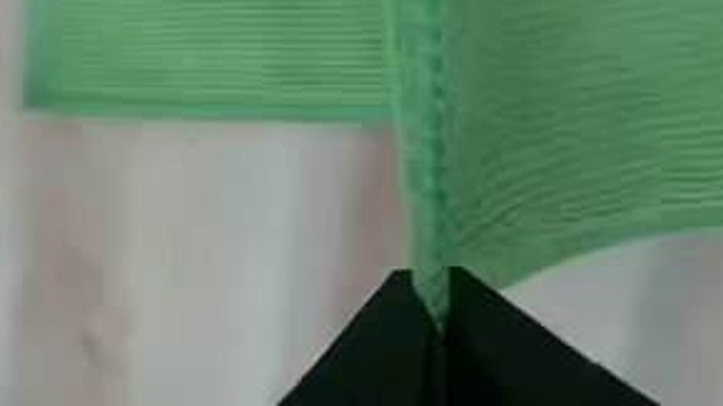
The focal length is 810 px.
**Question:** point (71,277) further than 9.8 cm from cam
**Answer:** Yes.

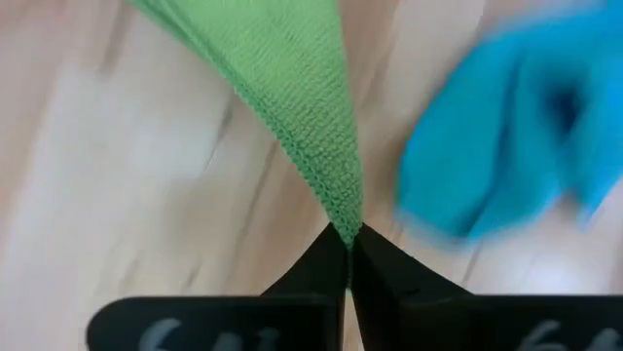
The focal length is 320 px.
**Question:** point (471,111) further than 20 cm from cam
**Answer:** No.

